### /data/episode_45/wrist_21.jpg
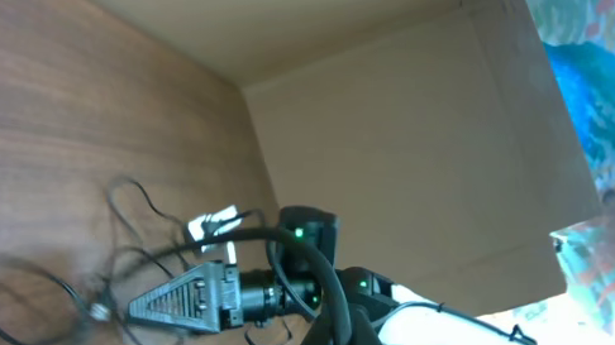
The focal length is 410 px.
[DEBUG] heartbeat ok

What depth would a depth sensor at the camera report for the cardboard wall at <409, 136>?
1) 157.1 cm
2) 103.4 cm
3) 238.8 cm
2)

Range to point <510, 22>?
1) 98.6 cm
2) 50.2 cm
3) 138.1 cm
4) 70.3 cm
1)

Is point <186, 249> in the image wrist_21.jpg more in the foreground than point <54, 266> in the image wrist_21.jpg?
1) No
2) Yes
1)

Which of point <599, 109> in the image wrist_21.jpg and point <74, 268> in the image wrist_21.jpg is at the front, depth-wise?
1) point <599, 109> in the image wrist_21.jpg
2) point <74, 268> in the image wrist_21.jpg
2)

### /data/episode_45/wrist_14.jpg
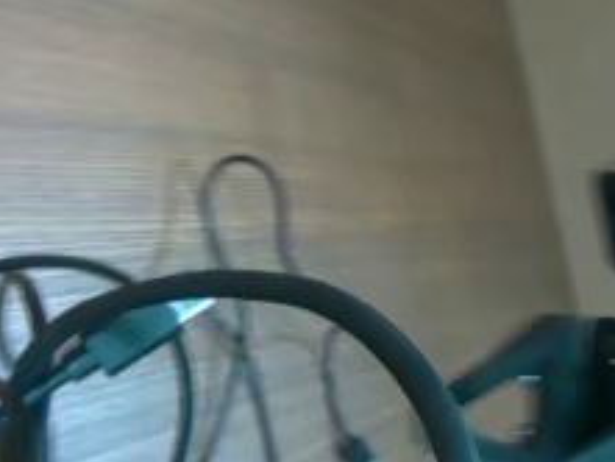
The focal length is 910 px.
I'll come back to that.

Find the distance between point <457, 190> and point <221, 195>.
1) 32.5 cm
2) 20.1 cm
1)

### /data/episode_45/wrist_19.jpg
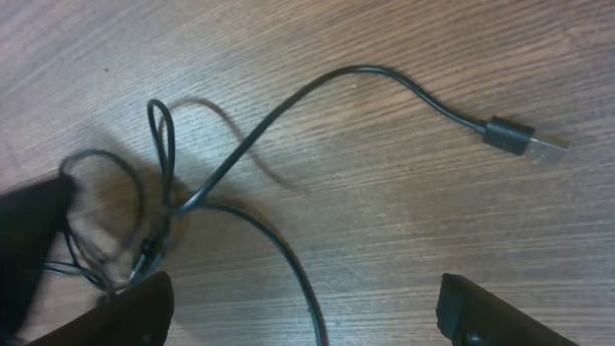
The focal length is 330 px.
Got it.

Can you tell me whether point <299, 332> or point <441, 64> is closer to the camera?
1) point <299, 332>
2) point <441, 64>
2)

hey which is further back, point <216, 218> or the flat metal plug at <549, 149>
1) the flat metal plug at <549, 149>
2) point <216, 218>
2)

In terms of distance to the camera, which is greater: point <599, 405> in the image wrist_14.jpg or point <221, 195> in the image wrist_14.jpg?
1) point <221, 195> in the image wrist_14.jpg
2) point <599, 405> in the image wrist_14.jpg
1)

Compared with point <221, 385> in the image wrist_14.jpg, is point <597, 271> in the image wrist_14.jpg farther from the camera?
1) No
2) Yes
2)

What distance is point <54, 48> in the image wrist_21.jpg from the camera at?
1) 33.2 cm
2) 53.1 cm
2)

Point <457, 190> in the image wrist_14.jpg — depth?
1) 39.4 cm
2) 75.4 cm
2)

